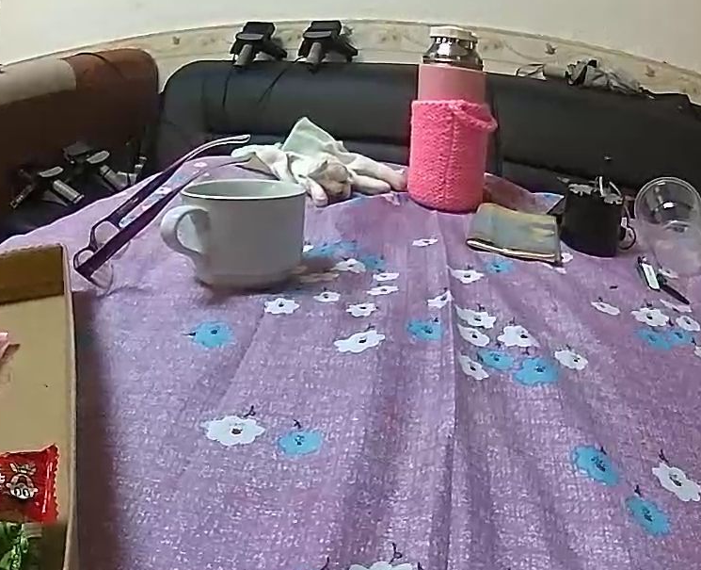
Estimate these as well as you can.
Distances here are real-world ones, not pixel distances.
Point (99, 159) and point (614, 377) sit about 149 cm from each other.
Depth-wise, of point (74, 189) and point (614, 377), the nearer is point (614, 377).
Between point (383, 450) and point (506, 22), the greater distance from the camera belongs to point (506, 22).
Comparing point (99, 159) with point (97, 529), the nearer to the camera is point (97, 529).
The estimated depth of point (163, 454) from the camera is 24 cm.
The actual distance between point (383, 450) and point (74, 189) is close to 140 cm.
